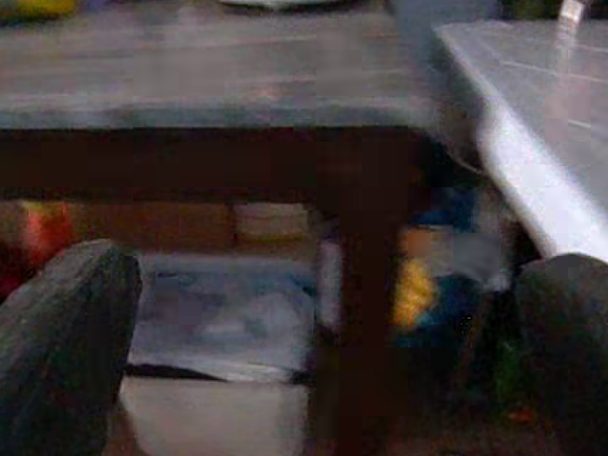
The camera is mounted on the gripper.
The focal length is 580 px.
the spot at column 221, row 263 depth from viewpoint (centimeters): 101
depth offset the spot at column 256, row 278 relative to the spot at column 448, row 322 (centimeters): 14
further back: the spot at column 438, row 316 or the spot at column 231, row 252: spot at column 231, row 252
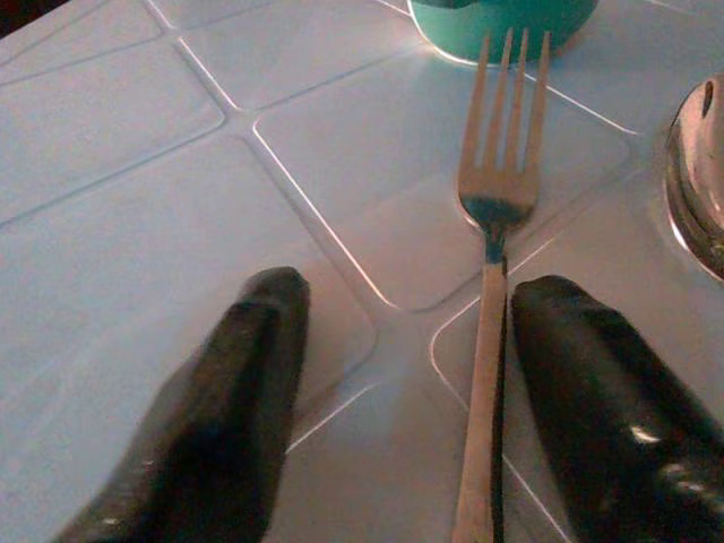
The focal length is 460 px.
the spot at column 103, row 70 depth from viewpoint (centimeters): 20
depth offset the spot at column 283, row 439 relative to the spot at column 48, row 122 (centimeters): -8
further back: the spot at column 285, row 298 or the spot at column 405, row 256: spot at column 405, row 256
